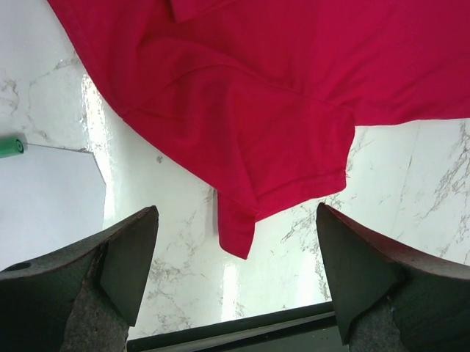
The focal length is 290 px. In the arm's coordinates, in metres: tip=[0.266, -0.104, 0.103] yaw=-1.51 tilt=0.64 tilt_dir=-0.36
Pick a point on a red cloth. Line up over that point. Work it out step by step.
Red cloth: at (252, 91)
Spot straight below the gripper: (205, 170)
Offset right in the image: about 0.039 m
Offset up in the image: about 0.060 m
Image right, in the arm's axes = (cos(yaw), sin(yaw)) = (cos(-1.51), sin(-1.51)) = (0.061, -0.998)
Image up, in the arm's axes = (-sin(yaw), cos(yaw)) = (0.998, 0.061)
Move = offset right * image right + offset up * image up = 0.039 * (0.061, -0.998) + 0.060 * (0.998, 0.061) = (0.062, -0.035) m
Target = tip + move = (0.266, -0.104) + (0.062, -0.035) = (0.328, -0.139) m
Distance to move = sqrt(0.062^2 + (-0.035)^2) = 0.071 m
Lined up before the move (within 0.02 m)? 0.071 >= 0.02, so no
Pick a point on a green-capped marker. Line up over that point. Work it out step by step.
Green-capped marker: at (12, 147)
Spot straight below the gripper: (205, 170)
Offset right in the image: about -0.125 m
Offset up in the image: about 0.028 m
Image right, in the arm's axes = (cos(yaw), sin(yaw)) = (cos(-1.51), sin(-1.51)) = (0.061, -0.998)
Image up, in the arm's axes = (-sin(yaw), cos(yaw)) = (0.998, 0.061)
Move = offset right * image right + offset up * image up = -0.125 * (0.061, -0.998) + 0.028 * (0.998, 0.061) = (0.020, 0.126) m
Target = tip + move = (0.266, -0.104) + (0.020, 0.126) = (0.286, 0.022) m
Distance to move = sqrt(0.020^2 + 0.126^2) = 0.128 m
Lined up before the move (within 0.02 m)? 0.128 >= 0.02, so no
